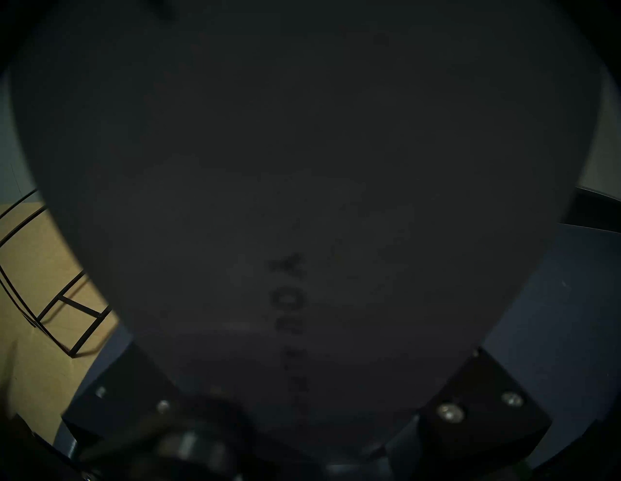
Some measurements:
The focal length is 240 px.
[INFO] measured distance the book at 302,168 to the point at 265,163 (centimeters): 0.5
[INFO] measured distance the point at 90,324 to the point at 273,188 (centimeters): 32.3
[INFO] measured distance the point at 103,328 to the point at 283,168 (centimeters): 30.9
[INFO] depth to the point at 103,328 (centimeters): 22.1
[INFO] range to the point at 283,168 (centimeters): 3.4
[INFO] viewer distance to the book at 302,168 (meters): 0.034
